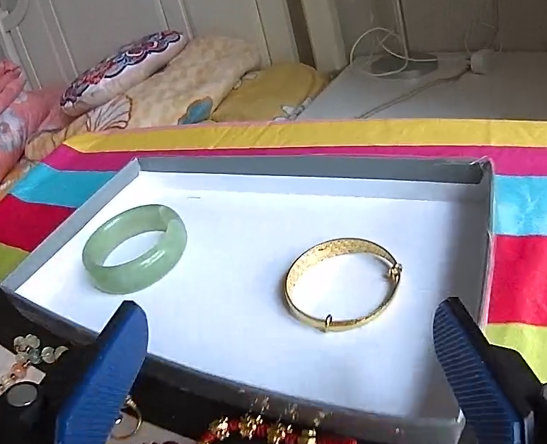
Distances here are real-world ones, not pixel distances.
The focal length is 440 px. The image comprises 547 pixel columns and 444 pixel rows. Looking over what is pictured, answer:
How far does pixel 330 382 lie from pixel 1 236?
38.3cm

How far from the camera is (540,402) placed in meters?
0.067

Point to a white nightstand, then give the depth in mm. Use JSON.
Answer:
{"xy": [466, 89], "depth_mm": 722}

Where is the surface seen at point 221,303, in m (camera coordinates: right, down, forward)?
(-0.030, 0.047, 0.246)

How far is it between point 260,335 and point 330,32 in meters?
0.935

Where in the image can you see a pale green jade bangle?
(135, 248)

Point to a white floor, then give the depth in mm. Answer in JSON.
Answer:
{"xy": [261, 336], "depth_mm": 220}

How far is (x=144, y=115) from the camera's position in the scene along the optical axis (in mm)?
877

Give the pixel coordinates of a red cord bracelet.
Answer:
(289, 442)

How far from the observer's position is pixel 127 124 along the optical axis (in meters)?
0.871

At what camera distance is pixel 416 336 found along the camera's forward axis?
19.4cm

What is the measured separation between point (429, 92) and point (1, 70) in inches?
47.88

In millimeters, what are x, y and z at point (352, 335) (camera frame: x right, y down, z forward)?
(38, 56, 206)

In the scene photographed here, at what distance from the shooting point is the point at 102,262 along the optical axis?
0.975ft

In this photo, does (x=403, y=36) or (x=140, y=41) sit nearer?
(x=403, y=36)

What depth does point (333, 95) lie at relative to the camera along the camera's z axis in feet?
2.765

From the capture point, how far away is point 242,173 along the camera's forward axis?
12.99 inches

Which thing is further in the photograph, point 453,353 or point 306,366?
point 306,366

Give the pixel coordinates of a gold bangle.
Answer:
(344, 285)

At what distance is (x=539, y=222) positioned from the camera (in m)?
0.229

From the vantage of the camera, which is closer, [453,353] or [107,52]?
[453,353]

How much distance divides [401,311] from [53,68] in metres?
1.791
